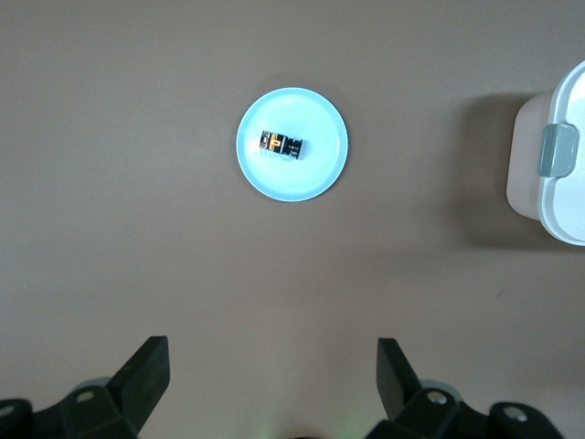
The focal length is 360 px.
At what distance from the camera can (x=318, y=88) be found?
0.585 meters

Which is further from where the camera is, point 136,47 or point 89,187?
point 89,187

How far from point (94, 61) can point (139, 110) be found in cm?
10.9

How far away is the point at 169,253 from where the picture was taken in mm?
643

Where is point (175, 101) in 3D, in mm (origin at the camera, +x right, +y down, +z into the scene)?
(-203, -208, 600)

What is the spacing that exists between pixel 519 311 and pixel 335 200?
1.257 feet

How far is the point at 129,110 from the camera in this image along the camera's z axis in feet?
1.990

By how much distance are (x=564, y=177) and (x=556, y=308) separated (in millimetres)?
303

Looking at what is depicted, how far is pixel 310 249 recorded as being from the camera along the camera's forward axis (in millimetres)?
628

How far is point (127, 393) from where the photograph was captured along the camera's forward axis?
11.6 centimetres

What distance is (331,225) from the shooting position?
61.9 cm

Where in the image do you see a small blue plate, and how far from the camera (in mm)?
(306, 177), 603 mm

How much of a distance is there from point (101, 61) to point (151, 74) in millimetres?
88

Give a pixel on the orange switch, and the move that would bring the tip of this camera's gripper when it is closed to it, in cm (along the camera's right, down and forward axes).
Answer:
(281, 144), offset (-1.1, -18.7, 40.2)

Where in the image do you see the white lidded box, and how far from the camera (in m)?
(558, 197), 0.441 m

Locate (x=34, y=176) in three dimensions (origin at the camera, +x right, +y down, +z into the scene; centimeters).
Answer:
(-47.2, -8.6, 63.4)

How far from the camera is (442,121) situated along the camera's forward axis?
58.2cm

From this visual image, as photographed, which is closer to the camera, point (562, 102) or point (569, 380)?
point (562, 102)

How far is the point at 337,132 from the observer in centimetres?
58.4

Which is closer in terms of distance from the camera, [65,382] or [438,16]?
[438,16]
